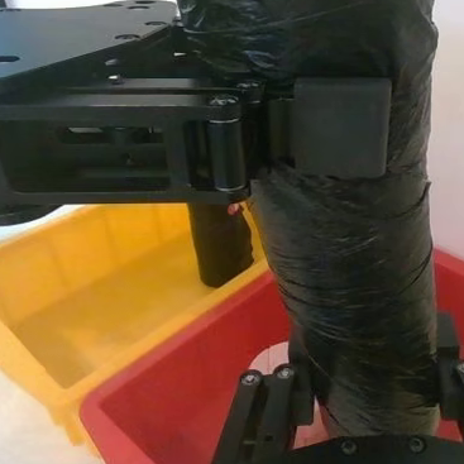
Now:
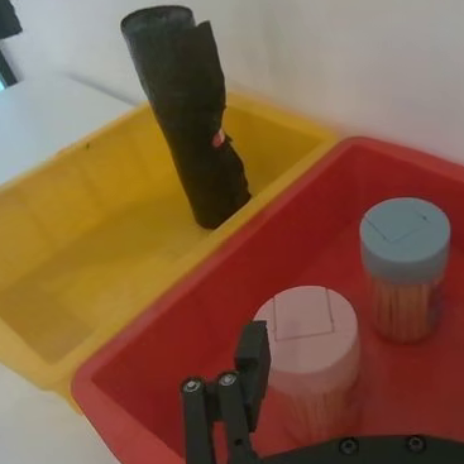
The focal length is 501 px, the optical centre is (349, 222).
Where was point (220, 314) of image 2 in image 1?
[216, 362]
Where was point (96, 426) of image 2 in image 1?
[99, 446]
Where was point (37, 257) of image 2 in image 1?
[51, 296]
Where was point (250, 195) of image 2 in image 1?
[254, 260]
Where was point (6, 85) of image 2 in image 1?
hidden
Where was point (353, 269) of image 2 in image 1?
hidden
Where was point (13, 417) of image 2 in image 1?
[8, 442]
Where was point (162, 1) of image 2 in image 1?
hidden
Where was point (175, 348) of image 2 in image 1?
[172, 388]
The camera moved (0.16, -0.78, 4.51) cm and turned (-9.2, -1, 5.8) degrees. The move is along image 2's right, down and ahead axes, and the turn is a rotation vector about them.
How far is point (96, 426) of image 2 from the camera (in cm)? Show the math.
Match in image 1: (99, 446)
Lens distortion: small
Without the rotation = (99, 446) rotated by (9.2, 1, -5.8) degrees = (142, 376)
Shift in y = 376 − 426 = -50 px
Pixels from centre = 376 − 222 = 154 px
Depth = (focal length × move down − pixels from centre × move ahead) ÷ shift = (501 × (-0.78) − 154 × 4.51) ÷ (-50) = (-390.78 − 694.54) ÷ (-50) = -1085.32 ÷ (-50) = 21.7 cm
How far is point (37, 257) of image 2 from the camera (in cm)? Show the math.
Match in image 1: (51, 296)
Lens distortion: small
Without the rotation = (51, 296) rotated by (9.2, 1, -5.8) degrees = (72, 243)
Shift in x = 72 − 37 = 35 px
Pixels from centre = 72 − 349 = -277 px
Depth = (focal length × move right − pixels from centre × move ahead) ÷ shift = (501 × 0.16 − (-277) × 4.51) ÷ 35 = (80.16 − (-1249.27)) ÷ 35 = 1329.43 ÷ 35 = 38.0 cm
